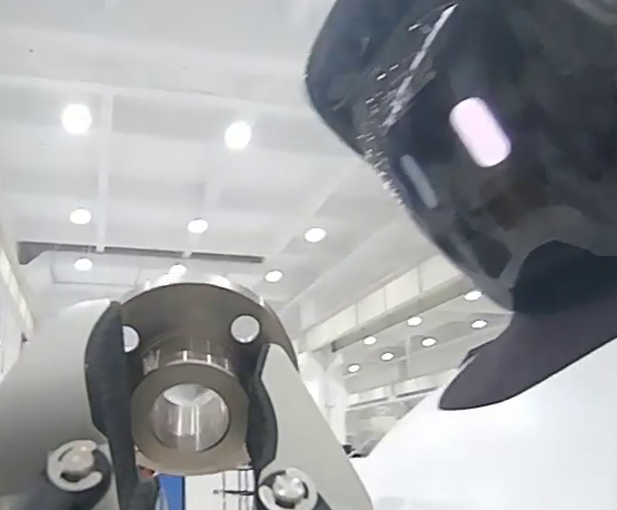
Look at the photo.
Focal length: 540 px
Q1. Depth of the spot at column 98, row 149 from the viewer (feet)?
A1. around 18.8 ft

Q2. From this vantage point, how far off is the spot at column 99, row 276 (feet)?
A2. around 24.9 ft

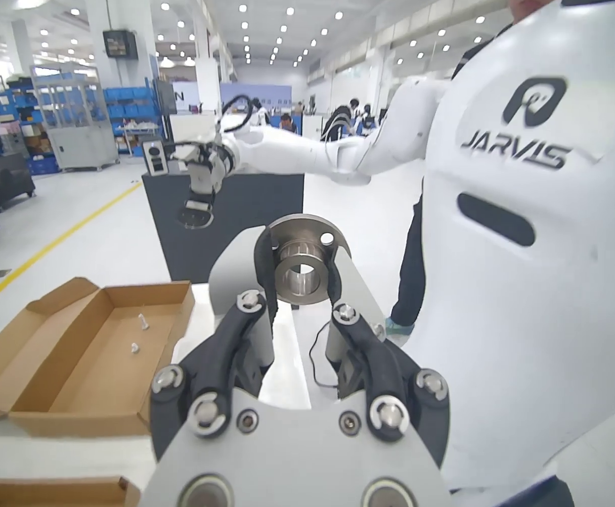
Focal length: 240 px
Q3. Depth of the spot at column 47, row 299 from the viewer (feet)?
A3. around 1.8 ft

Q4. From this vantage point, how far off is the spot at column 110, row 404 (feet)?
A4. around 1.3 ft

